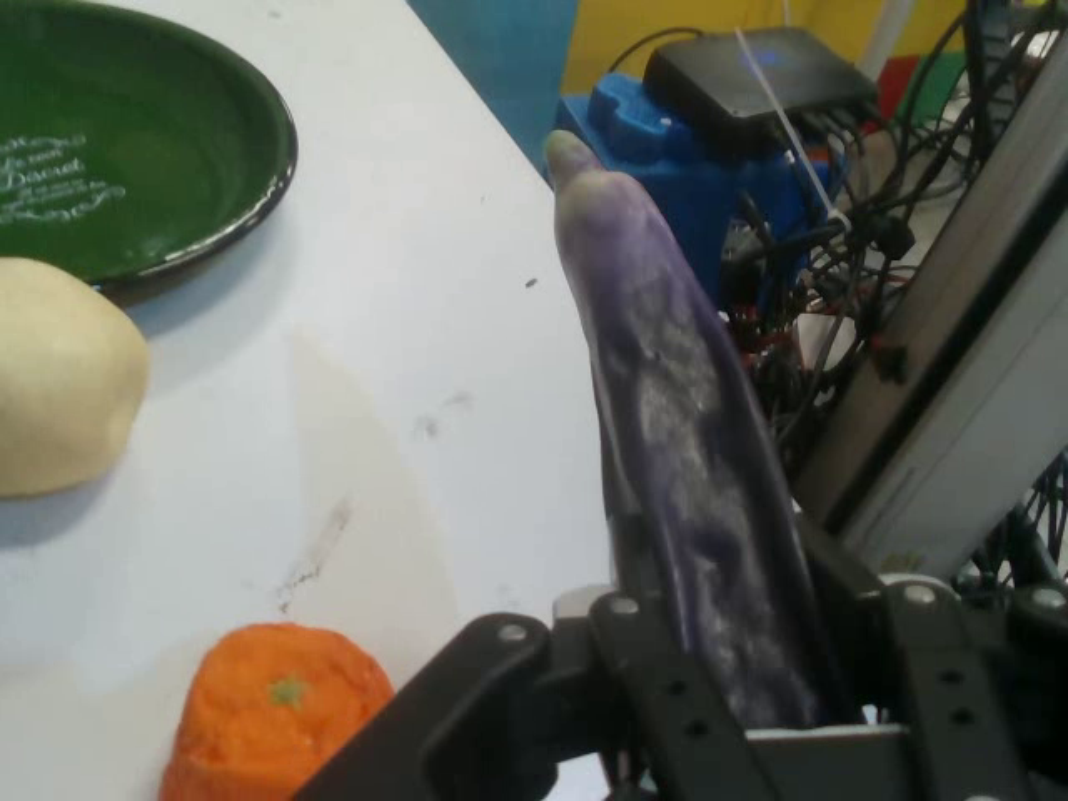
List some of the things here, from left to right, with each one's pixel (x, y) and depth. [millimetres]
1. beige round object: [74, 367], 306 mm
2. green plate: [136, 147], 473 mm
3. blue plastic container: [696, 189], 1064 mm
4. black router box: [708, 80], 1033 mm

